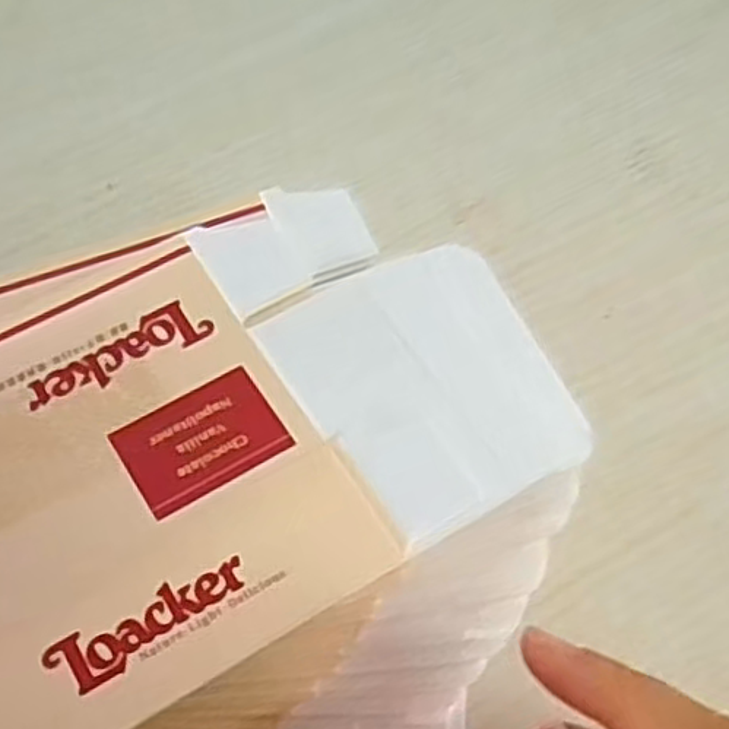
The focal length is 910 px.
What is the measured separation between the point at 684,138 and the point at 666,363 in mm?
98

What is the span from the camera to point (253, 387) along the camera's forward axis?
21.5 centimetres

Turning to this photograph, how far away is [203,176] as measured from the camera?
32.5 cm

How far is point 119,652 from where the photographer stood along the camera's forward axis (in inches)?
7.10

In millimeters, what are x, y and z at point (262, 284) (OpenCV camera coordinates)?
(-26, -20, 232)

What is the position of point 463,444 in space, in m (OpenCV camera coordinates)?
(0.023, 0.019, 0.213)

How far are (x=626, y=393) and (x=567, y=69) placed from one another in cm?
13.6

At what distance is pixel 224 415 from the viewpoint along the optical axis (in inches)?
8.29

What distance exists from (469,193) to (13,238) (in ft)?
0.53

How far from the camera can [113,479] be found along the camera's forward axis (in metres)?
0.20

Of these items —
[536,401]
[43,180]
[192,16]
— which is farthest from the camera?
[192,16]

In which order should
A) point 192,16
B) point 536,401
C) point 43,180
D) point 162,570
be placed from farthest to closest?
1. point 192,16
2. point 43,180
3. point 536,401
4. point 162,570

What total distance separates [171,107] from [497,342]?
17.6 cm

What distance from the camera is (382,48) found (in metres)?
0.36

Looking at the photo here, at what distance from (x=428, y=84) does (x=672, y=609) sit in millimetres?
207

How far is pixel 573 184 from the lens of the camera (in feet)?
1.11

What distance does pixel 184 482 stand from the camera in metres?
0.20

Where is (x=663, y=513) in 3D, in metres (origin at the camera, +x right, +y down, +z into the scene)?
(0.091, 0.046, 0.286)

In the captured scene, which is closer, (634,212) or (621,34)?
(634,212)

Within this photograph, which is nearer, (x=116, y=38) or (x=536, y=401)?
(x=536, y=401)

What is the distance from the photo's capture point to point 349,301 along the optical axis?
0.758 ft

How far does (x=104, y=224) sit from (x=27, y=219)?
2.8 centimetres
